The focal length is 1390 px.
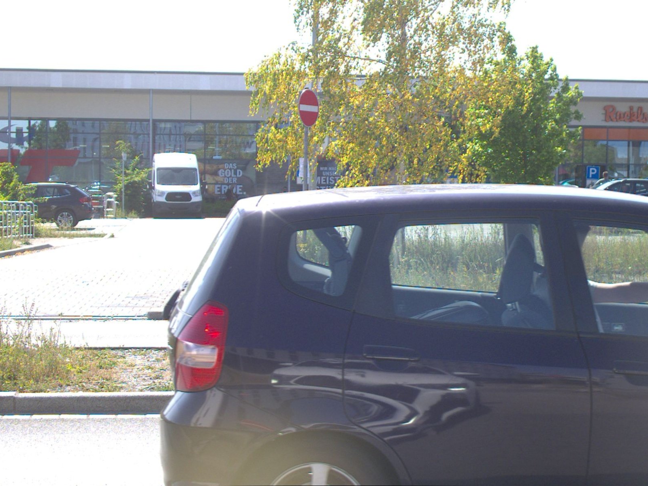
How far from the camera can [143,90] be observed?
67.0 meters

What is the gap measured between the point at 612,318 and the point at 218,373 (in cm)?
218

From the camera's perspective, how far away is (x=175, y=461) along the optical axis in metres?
5.11

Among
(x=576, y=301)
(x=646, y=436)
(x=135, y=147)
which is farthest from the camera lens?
(x=135, y=147)

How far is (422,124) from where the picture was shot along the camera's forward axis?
23.2 metres

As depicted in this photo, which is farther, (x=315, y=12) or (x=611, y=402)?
(x=315, y=12)

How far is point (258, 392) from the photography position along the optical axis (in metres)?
5.09

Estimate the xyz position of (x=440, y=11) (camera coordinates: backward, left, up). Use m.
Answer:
(-22.97, -1.93, 3.81)

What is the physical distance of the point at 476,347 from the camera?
5.95 metres

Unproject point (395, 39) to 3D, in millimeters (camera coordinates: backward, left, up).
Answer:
(-23092, -1197, 3364)

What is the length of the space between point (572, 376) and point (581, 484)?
0.40 metres

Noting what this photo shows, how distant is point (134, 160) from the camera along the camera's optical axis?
2685 inches

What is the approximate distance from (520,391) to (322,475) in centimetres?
78

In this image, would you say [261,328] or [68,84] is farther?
[68,84]

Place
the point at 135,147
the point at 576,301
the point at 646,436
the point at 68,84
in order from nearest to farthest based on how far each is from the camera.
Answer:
1. the point at 646,436
2. the point at 576,301
3. the point at 68,84
4. the point at 135,147

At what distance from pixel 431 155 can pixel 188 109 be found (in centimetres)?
4640

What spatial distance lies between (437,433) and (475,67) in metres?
19.5

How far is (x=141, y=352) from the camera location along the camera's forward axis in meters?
5.13

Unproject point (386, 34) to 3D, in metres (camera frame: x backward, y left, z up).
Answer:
(-22.98, -1.04, 3.44)

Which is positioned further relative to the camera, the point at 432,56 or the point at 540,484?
the point at 432,56

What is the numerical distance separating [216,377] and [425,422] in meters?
0.78

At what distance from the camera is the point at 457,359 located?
5019mm

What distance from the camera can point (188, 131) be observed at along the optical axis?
68342 mm
